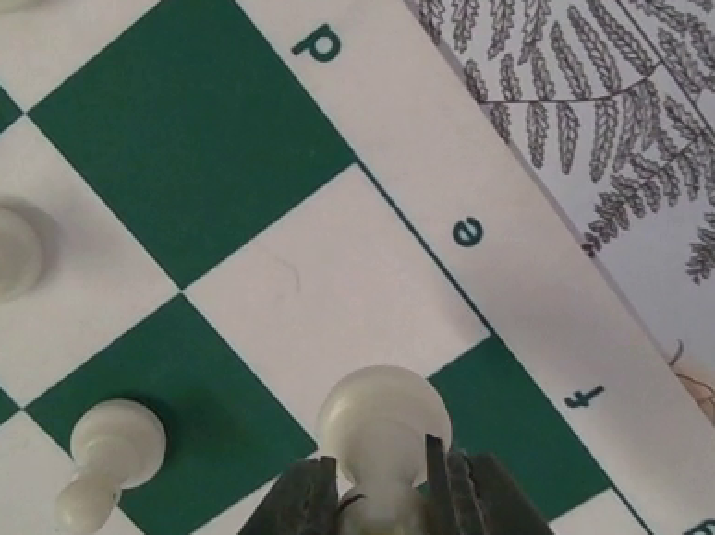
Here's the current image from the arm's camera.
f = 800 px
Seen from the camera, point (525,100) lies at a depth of 4.8 inches.
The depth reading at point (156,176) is 5.0 inches.
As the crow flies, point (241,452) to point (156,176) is 2.0 inches.
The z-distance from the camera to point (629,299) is 5.2 inches.
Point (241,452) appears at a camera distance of 5.6 inches.
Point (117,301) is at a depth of 5.2 inches.
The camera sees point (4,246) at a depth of 4.9 inches.
